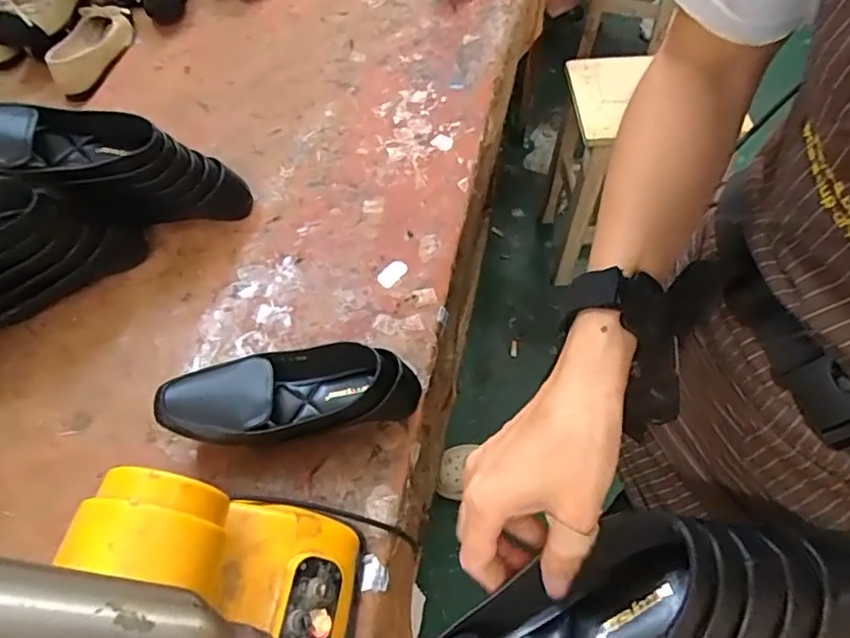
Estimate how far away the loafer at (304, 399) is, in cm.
60.8
